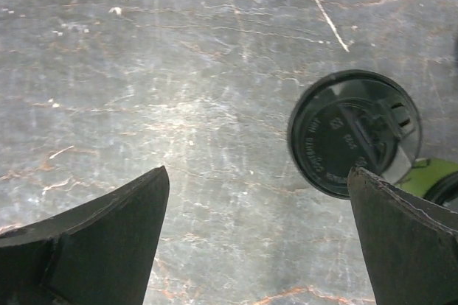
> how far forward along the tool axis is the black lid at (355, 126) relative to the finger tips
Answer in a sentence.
Measured along the approach axis, the fingertips are short of the black lid at (355, 126) by 2.2 inches.
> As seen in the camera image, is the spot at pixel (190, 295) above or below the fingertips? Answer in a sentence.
The spot at pixel (190, 295) appears below the fingertips in the camera image.
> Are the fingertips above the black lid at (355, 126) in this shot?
No.
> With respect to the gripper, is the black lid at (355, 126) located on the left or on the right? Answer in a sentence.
Aligning the TCP with the black lid at (355, 126) requires a shift to the right.
